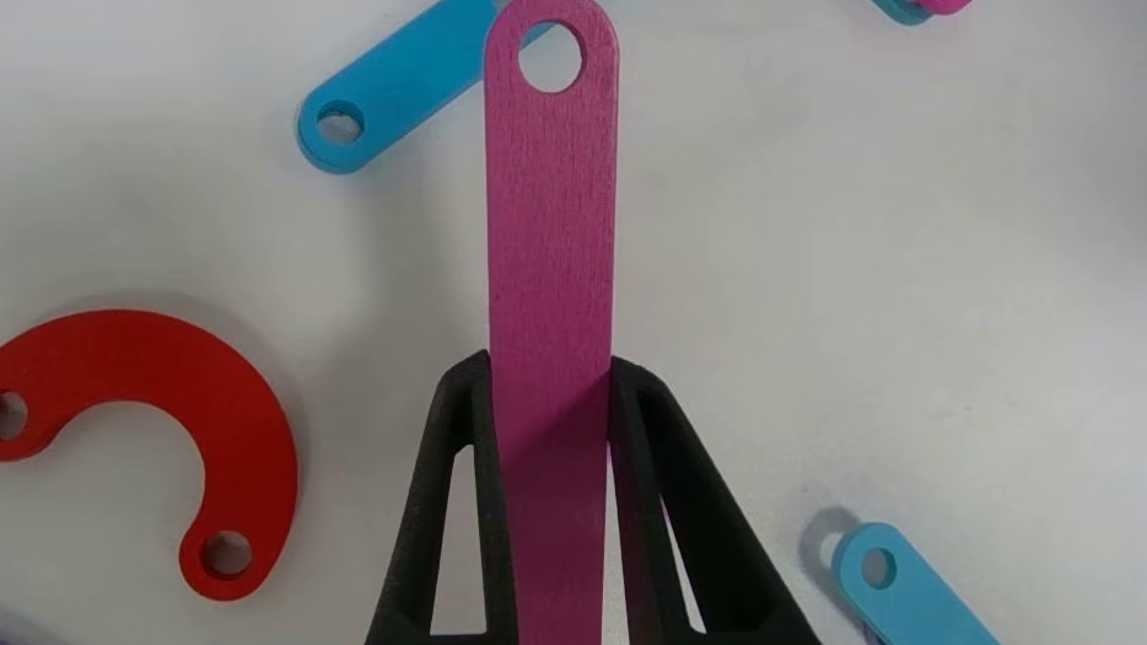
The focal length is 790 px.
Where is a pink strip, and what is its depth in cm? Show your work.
Location: (550, 251)
Endpoints: (491, 377), (608, 379)
Size in the image = √((608 - 491)² + (379 - 377)²) = 117 px
True size ≈ 1.7 cm
Distance from the camera = focal length · true size / size in the image = 790 · 1.7 / 117 = 11.5 cm
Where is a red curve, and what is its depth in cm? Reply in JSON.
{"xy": [206, 399], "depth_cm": 16.0}
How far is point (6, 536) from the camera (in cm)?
15.6
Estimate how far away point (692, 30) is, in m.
0.200
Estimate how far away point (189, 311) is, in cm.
16.8
